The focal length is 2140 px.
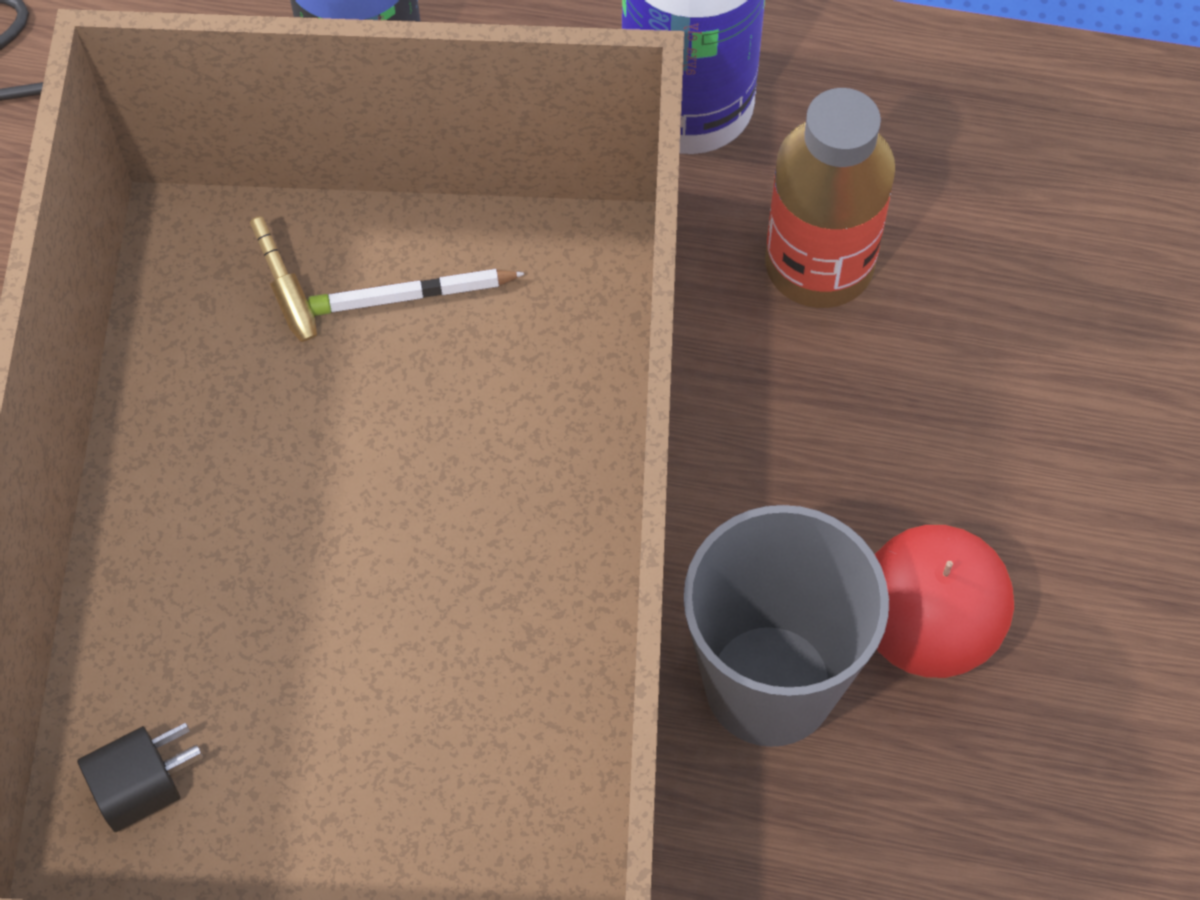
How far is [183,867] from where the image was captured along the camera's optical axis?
33.43 inches

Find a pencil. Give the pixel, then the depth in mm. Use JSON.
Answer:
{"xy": [409, 291], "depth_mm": 955}

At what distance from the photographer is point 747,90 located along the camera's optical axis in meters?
0.977

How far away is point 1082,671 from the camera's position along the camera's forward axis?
88.6cm

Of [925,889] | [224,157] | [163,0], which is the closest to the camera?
[925,889]

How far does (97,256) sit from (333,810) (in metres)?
0.267

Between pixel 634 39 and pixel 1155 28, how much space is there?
3.630ft

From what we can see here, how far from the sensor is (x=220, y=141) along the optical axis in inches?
37.68

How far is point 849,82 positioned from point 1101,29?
0.925 m

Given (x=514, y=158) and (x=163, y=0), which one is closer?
(x=514, y=158)

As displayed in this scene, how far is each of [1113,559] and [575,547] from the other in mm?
228

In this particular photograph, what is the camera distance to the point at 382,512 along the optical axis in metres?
0.916

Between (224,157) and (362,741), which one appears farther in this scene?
(224,157)

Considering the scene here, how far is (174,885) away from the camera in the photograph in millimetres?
846

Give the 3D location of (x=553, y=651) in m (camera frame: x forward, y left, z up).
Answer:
(0.888, 0.019, -0.084)

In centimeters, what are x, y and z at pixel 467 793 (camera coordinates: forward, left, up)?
(86.2, 5.3, -13.8)

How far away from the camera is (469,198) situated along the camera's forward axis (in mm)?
986

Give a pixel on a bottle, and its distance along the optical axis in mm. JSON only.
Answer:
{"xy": [829, 201], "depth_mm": 889}

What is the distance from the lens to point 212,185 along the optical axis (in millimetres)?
990
